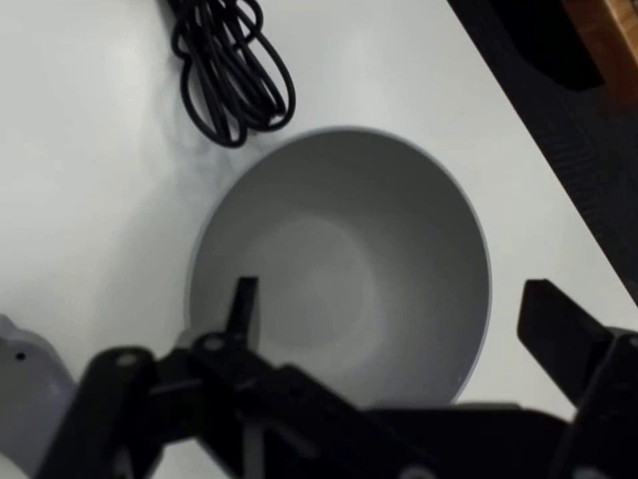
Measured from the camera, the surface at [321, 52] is 0.314 metres away.
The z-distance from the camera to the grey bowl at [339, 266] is 0.316 metres.
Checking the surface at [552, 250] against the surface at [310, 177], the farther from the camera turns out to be the surface at [552, 250].
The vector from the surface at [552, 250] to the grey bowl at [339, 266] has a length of 0.183 metres.
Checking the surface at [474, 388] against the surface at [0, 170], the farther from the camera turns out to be the surface at [474, 388].
